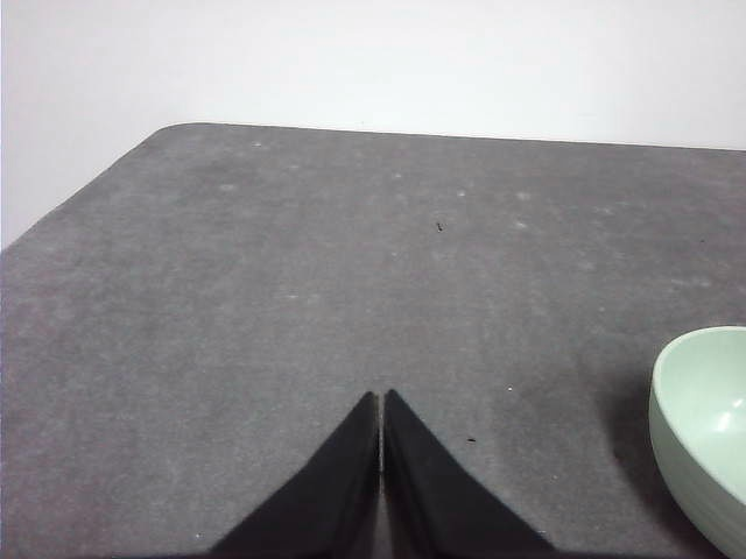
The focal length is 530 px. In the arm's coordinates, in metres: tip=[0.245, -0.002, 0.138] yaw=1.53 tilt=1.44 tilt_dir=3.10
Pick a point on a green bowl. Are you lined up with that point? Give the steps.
Green bowl: pixel (703, 426)
Spot straight below the gripper: below the image
Offset right in the image ≈ 0.170 m
Offset up in the image ≈ 0.113 m
Image right, in the arm's axes = (cos(yaw), sin(yaw)) = (cos(1.53), sin(1.53)) = (0.041, 0.999)
Image up, in the arm's axes = (-sin(yaw), cos(yaw)) = (-0.999, 0.041)
Move = offset right × image right + offset up × image up = 0.170 × (0.041, 0.999) + 0.113 × (-0.999, 0.041) = (-0.106, 0.174) m
Target = tip + move = (0.245, -0.002) + (-0.106, 0.174) = (0.139, 0.172) m
Distance to move = √((-0.106)² + 0.174²) = 0.204 m
Lined up (within 0.02 m)? 0.204 ≥ 0.02, so no
